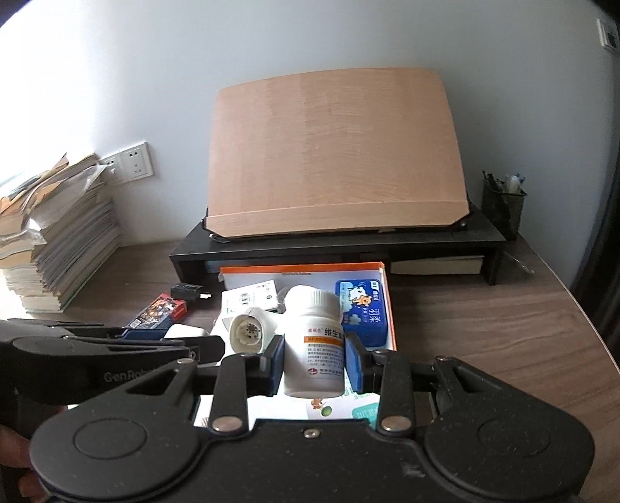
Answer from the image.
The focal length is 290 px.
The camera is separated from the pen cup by 44.2 cm.
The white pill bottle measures 2.7 cm across.
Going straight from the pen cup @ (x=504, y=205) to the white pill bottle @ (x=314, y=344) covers 49.9 cm.
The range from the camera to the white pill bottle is 12.9 cm.
